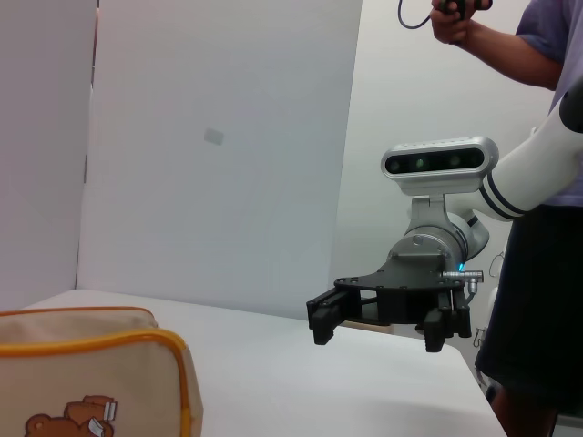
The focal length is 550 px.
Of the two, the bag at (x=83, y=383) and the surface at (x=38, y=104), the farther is the surface at (x=38, y=104).
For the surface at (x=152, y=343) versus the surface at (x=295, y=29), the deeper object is the surface at (x=295, y=29).
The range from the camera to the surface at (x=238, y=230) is 34.0 inches.
